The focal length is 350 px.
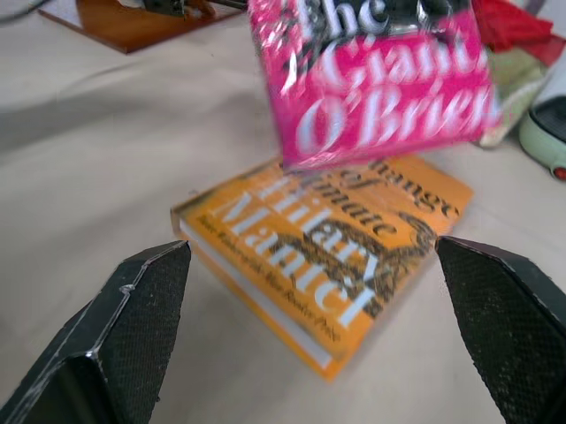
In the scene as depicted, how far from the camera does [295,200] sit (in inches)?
11.19

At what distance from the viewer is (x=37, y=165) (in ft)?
0.974

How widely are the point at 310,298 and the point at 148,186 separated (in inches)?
6.88

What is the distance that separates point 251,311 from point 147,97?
0.282m

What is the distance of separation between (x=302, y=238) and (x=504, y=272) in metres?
0.190

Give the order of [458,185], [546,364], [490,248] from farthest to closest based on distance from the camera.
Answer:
[458,185] → [490,248] → [546,364]

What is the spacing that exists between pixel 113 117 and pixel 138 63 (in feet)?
0.416

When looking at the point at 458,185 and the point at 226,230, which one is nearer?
the point at 226,230

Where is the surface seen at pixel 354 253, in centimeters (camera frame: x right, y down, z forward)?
(5.6, 3.1, 25.6)

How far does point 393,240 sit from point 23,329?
0.257 metres

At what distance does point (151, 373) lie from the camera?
7.1 cm

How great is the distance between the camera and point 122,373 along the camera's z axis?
0.061 m

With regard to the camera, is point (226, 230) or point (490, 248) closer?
point (490, 248)

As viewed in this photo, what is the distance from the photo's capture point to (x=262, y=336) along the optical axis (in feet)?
0.760

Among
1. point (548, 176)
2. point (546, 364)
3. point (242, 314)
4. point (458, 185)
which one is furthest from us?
point (548, 176)

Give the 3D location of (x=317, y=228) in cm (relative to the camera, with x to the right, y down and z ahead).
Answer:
(3.1, 1.3, 26.7)

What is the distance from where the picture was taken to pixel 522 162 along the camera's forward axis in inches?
17.58

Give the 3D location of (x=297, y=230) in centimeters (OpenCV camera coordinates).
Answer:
(1.5, 1.4, 26.2)

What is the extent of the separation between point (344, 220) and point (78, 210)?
0.211 metres

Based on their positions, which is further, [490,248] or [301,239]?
[301,239]

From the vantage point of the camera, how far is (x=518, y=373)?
0.219 ft

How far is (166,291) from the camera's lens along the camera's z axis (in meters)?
0.084

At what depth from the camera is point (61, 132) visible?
1.086 feet
